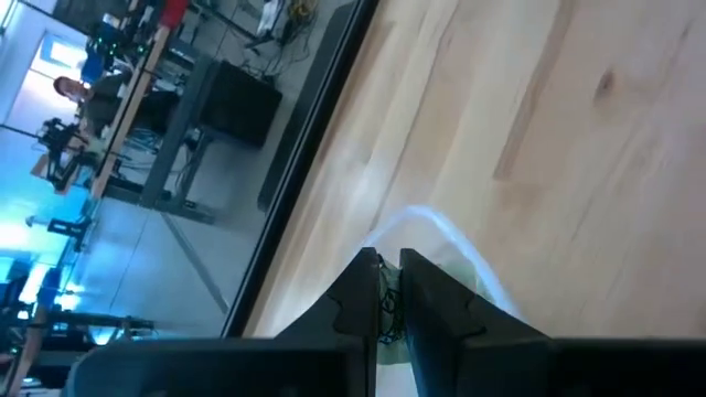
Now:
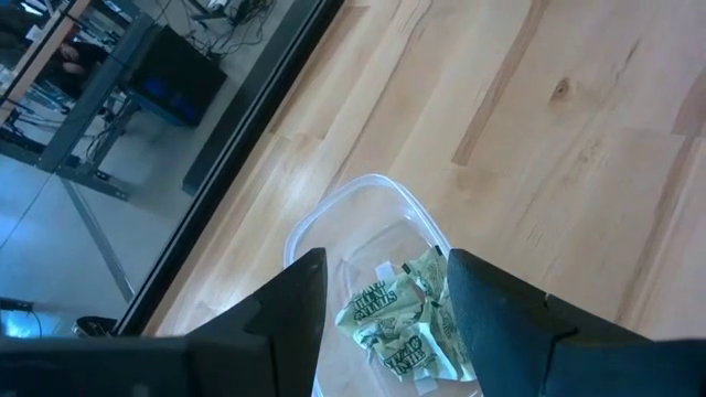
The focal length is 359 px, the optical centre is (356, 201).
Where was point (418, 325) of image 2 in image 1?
hidden
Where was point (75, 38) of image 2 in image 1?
[153, 88]
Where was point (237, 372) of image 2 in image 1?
on the gripper
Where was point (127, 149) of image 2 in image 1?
[207, 178]
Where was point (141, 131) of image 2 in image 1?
[216, 160]
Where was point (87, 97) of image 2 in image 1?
[169, 138]
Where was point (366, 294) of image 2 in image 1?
hidden
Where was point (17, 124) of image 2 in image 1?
[120, 170]
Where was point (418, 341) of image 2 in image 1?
hidden
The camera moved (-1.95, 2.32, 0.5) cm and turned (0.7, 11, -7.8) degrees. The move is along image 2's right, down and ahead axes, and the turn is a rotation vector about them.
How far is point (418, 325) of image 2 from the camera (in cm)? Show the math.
Same point in image 1: hidden, so can't triangulate
Depth ≈ 19.1 cm
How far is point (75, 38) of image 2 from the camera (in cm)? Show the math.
Same point in image 1: (153, 88)
Lens distortion: small
With the camera's turn undone = (153, 88) rotated by (-0.7, -11, 7.8) degrees = (72, 42)
Shift in y = 42 - 38 = 4 px, too small to triangulate
Depth ≈ 227.0 cm
